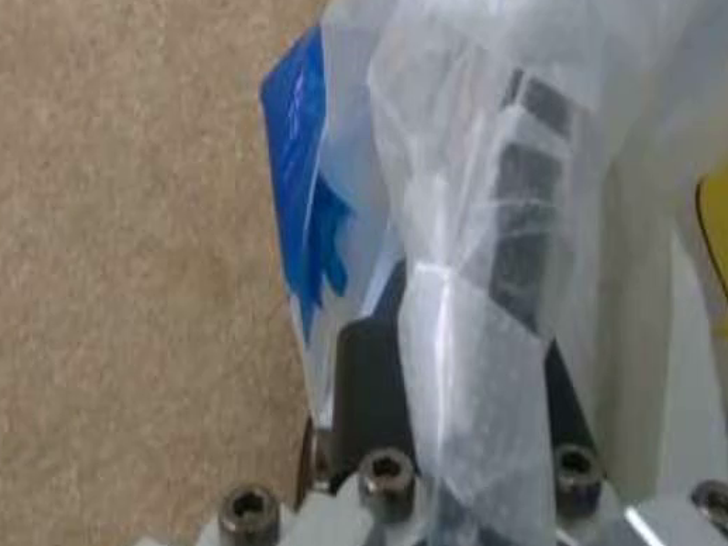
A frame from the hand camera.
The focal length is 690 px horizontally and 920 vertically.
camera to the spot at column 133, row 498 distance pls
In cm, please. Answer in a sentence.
The camera is separated from the spot at column 133, row 498 by 37.9 centimetres.
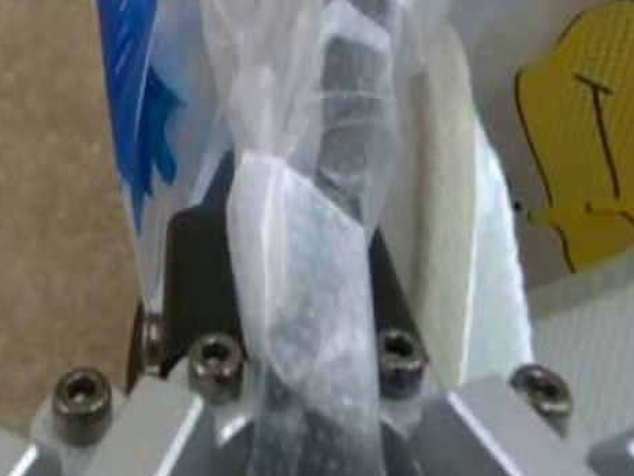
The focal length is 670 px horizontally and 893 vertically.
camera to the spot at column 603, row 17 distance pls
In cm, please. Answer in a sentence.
The camera is separated from the spot at column 603, row 17 by 21.8 centimetres.
